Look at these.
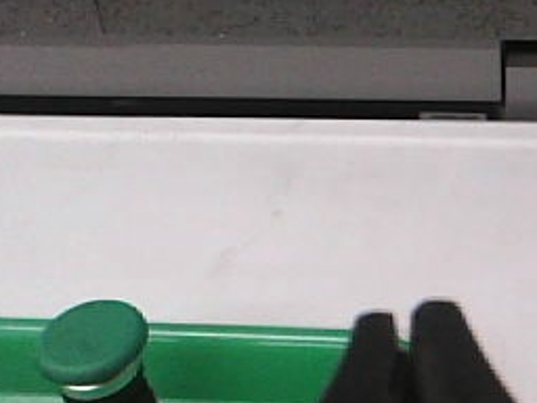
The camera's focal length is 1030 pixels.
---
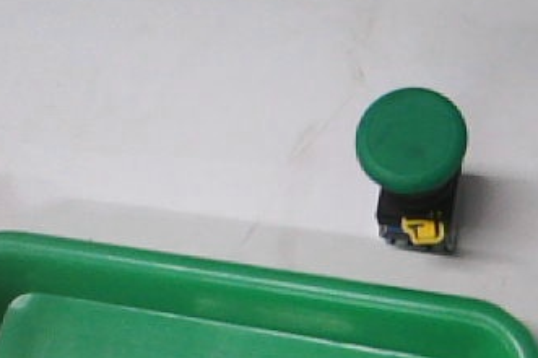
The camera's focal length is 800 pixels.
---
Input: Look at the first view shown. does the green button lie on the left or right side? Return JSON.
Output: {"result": "left"}
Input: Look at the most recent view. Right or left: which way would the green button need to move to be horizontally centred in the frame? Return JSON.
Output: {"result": "left"}
